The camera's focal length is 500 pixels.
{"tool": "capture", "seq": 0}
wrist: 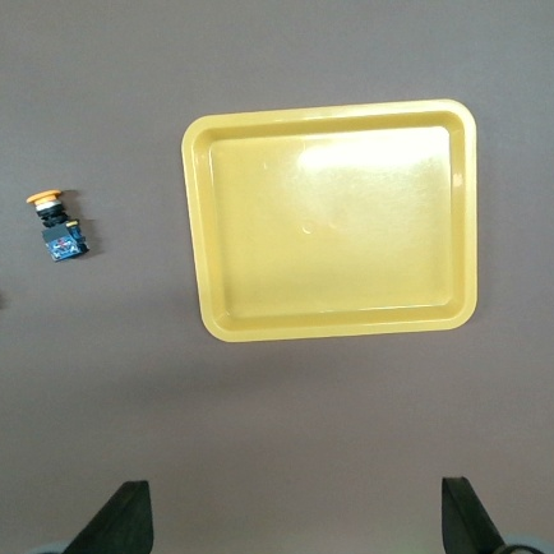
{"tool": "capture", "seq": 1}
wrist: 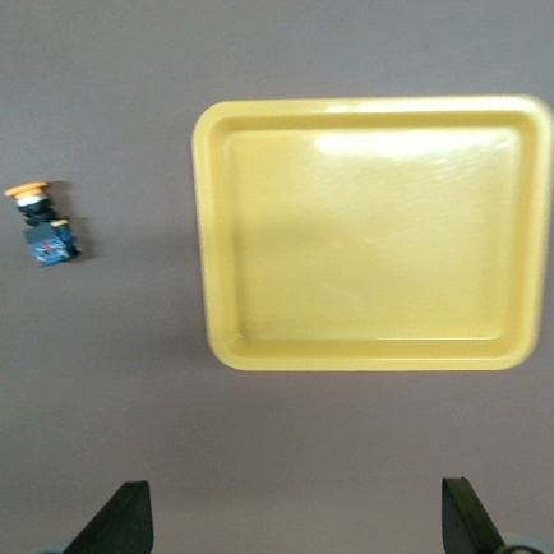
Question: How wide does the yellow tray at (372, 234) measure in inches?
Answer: 13.2 in

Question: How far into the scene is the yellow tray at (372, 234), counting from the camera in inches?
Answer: 19.6 in

